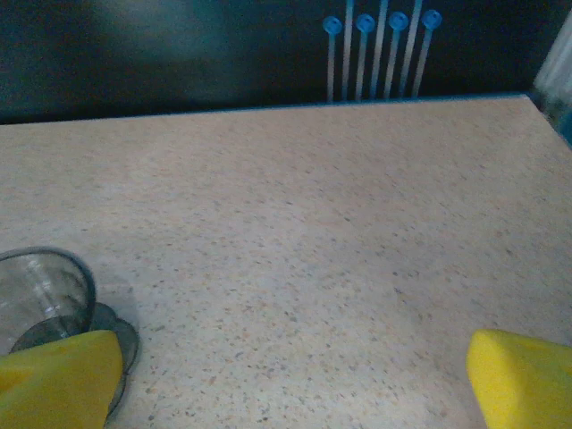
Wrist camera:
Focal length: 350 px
**Question:** As seen in the photo, which lies farther from the camera: the smoky dripper at <45, 298> or pixel <246, 287>?
**Answer:** pixel <246, 287>

**Question:** As seen in the photo, which lies farther from the camera: pixel <394, 318> or pixel <234, 240>?
**Answer:** pixel <234, 240>

**Question:** As seen in the photo, which lies farther from the camera: pixel <361, 361> or pixel <415, 40>?
**Answer:** pixel <415, 40>

**Question:** As seen in the photo, which lies farther from the camera: pixel <279, 357> or pixel <102, 273>?
**Answer:** pixel <102, 273>

**Question:** Kindly provide the distance between the smoky dripper at <45, 298> and pixel <415, 40>. Measure in inches. A rough figure will do.
**Answer:** 17in

